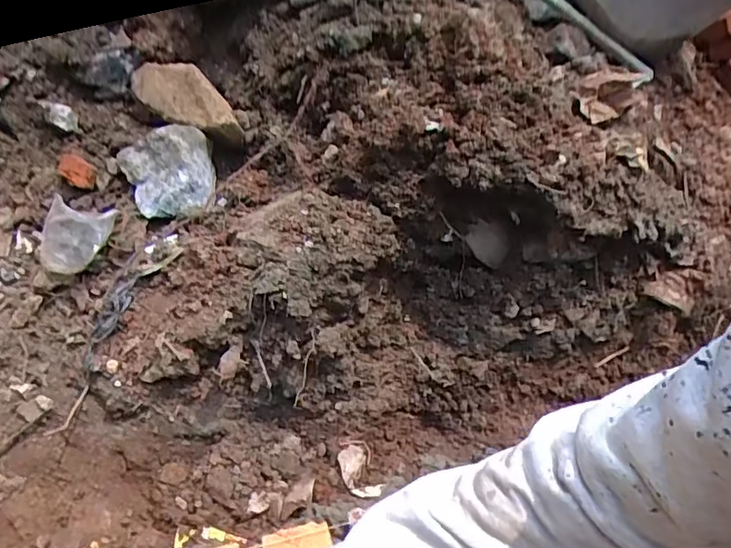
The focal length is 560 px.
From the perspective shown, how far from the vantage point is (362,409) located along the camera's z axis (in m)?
0.75

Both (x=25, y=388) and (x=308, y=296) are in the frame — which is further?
(x=25, y=388)

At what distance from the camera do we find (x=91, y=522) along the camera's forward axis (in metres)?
0.68

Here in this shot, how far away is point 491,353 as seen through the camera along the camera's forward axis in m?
0.77

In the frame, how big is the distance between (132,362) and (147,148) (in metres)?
0.30

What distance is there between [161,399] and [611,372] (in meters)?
0.63

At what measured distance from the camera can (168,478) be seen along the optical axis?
27.31 inches

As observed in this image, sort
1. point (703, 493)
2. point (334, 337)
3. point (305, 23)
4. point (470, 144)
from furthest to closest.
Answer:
point (305, 23), point (334, 337), point (470, 144), point (703, 493)

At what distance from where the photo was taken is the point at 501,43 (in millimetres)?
657

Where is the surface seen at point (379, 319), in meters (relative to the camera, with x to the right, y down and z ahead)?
(0.018, 0.058, 0.715)

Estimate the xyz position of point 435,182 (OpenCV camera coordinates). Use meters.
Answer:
(0.079, -0.104, 0.632)

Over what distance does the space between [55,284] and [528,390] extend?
66.0 centimetres

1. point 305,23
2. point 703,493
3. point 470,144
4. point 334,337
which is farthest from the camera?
point 305,23

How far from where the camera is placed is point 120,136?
819mm

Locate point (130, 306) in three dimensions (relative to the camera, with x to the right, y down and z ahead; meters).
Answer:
(-0.297, 0.041, 0.709)

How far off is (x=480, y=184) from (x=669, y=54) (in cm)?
58.4

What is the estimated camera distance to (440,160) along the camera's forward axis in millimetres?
619

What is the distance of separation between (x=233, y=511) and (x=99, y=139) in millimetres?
553

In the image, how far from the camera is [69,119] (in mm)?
802

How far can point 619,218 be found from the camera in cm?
68.0

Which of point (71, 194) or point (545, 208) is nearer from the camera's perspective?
point (545, 208)

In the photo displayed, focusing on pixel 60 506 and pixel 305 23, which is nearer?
pixel 60 506

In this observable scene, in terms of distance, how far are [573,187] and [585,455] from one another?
39.5 centimetres
